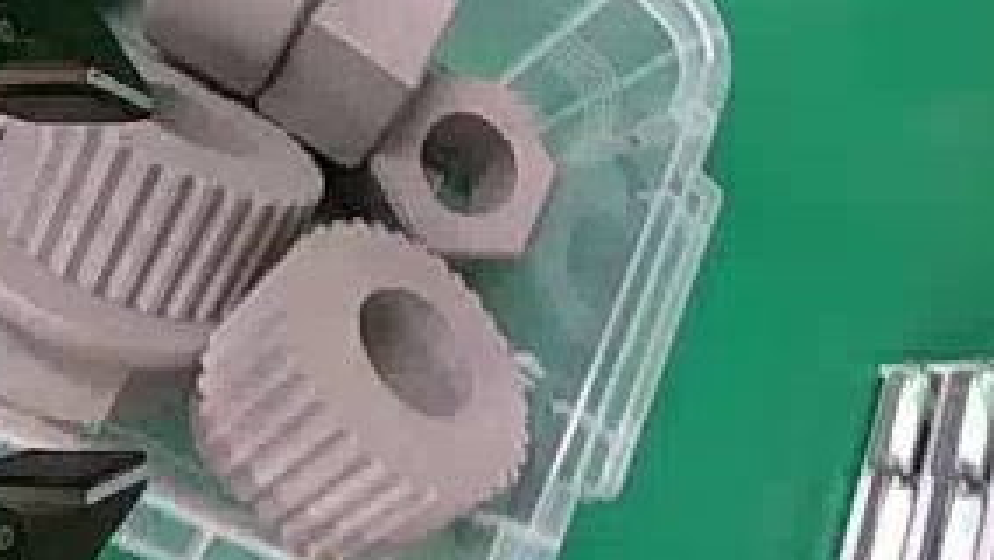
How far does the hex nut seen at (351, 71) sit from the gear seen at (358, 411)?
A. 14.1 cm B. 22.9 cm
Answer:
A.
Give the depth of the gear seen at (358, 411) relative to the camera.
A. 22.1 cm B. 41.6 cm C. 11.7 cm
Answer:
A.
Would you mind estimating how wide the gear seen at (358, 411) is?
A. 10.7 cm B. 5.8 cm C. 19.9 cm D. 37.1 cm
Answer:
A.
